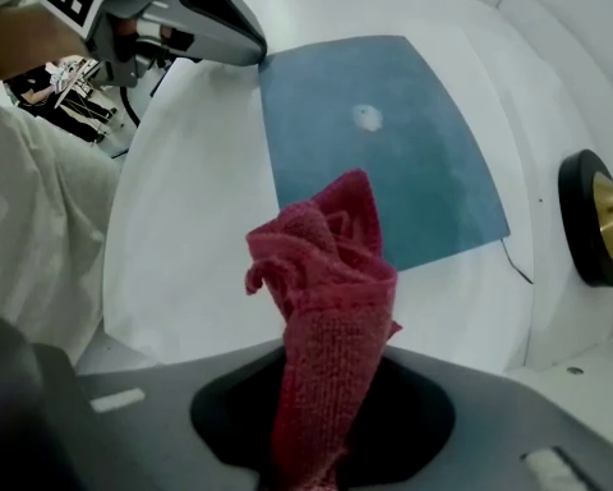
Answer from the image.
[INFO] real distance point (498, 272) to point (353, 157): 5 in.
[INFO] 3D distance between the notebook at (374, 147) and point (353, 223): 2 in.
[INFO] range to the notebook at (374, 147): 4 in.
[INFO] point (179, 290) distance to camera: 5 in.
